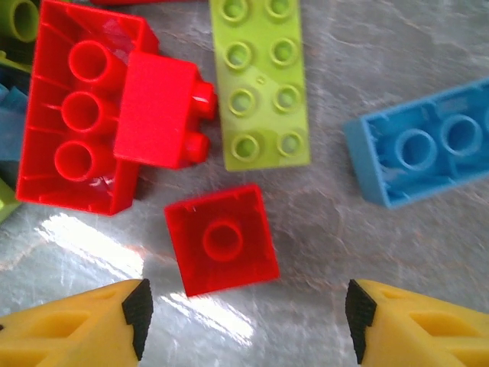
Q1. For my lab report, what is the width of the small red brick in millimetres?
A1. Around 32 millimetres

